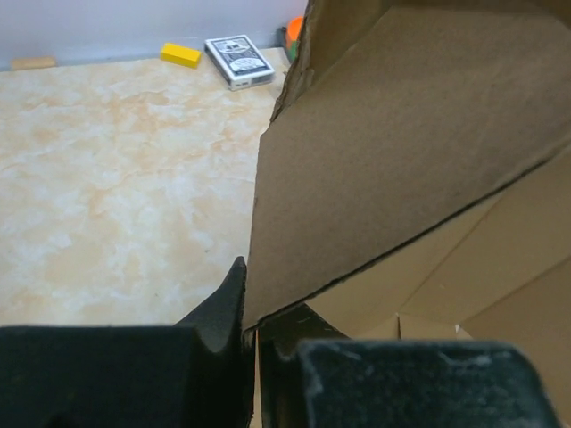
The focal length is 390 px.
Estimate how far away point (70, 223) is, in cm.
36.7
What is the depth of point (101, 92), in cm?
47.3
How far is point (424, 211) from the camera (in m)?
0.067
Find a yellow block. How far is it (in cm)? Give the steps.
Pixel: (181, 55)
Edge pixels: (161, 50), (198, 60)
Span in pixels = sqrt((198 - 161)**2 + (60 - 50)**2) = 38 px
Physical span ~ 5.2 cm
Depth = focal length * physical span / span in pixels = 390 * 5.2 / 38 = 53.4 cm
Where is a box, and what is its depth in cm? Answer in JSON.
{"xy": [376, 229], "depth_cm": 7.4}
